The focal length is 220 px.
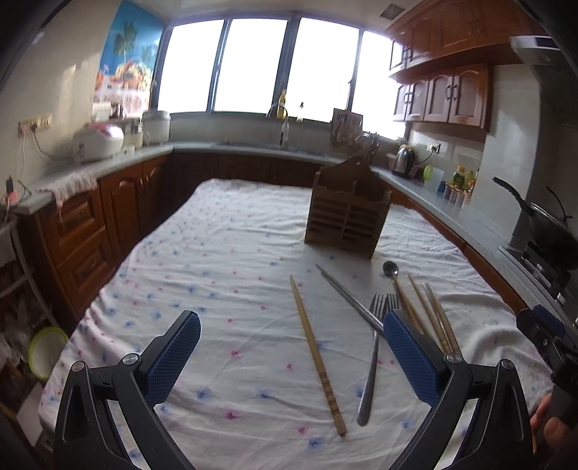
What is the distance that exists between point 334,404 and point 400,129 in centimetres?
237.7

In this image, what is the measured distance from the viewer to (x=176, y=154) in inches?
50.16

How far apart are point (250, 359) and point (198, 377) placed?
58 mm

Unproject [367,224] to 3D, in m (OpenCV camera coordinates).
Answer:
(0.140, -0.042, 0.399)

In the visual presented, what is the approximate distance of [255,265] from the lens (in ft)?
1.146

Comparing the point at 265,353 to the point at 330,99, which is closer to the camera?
the point at 265,353

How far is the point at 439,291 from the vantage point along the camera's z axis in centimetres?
35.8

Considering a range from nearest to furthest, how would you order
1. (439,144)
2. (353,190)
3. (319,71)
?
(353,190), (439,144), (319,71)

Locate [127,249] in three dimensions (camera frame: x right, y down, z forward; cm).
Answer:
(-90.6, 1.2, 97.5)

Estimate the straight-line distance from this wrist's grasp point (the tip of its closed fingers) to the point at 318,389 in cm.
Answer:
12.1

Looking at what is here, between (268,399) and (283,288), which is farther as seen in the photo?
(283,288)

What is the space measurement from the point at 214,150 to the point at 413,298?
138.4 cm

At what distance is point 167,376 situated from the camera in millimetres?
64

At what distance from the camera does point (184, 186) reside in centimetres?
139.3

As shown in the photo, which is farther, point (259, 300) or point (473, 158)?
point (473, 158)

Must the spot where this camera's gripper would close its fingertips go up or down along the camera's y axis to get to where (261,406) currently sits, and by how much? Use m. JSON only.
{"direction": "down", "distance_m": 0.108}

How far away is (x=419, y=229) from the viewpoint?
24.97 inches

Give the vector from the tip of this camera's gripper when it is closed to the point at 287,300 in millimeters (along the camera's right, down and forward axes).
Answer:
(-7, 36, 164)

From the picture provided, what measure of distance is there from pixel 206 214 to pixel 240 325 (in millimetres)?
331

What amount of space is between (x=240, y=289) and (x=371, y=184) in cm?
32.1

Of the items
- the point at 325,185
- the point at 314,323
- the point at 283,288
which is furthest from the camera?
the point at 325,185

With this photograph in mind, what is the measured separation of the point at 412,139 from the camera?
1.814 meters

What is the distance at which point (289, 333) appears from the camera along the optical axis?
9.66 inches

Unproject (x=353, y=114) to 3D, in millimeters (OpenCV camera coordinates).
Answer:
(489, -1078, 1526)

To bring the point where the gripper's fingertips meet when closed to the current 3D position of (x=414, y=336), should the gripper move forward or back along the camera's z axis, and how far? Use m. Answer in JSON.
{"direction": "back", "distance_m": 0.054}

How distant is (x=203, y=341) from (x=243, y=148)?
1.363 metres

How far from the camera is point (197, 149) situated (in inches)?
50.00
